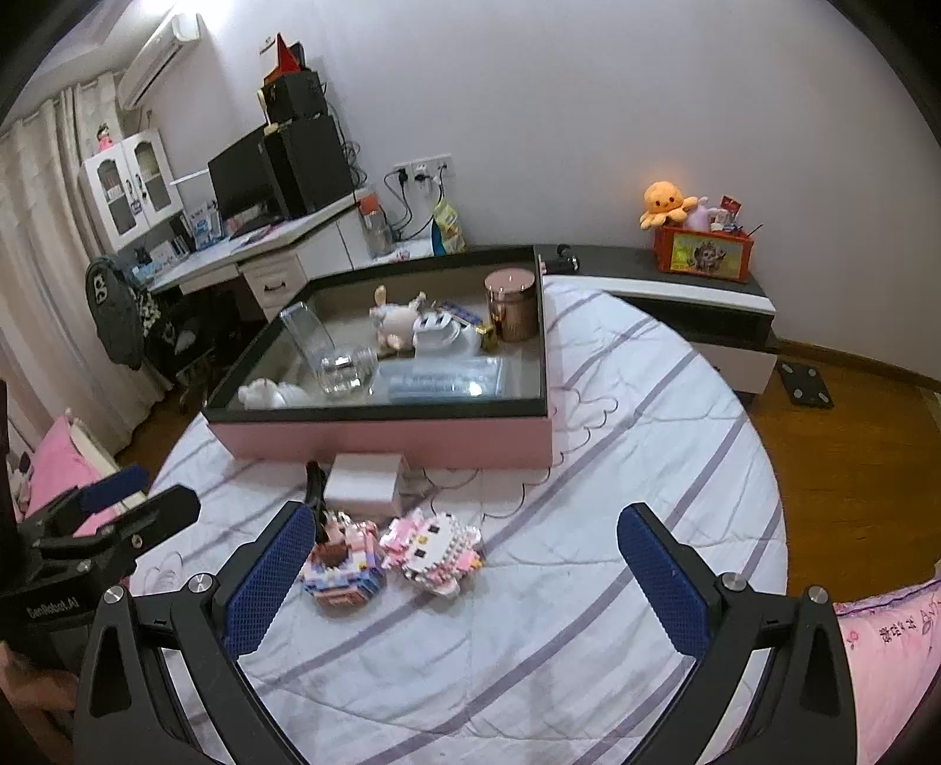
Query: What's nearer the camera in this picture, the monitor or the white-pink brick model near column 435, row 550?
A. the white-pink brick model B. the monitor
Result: A.
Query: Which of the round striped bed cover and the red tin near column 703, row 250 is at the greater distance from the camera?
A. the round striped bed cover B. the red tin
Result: B.
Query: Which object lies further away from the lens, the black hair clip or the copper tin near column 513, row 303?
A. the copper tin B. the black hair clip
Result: A.
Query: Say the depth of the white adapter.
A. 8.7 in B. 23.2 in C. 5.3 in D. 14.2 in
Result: A.
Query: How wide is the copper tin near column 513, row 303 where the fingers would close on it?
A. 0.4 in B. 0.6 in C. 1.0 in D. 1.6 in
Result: D.
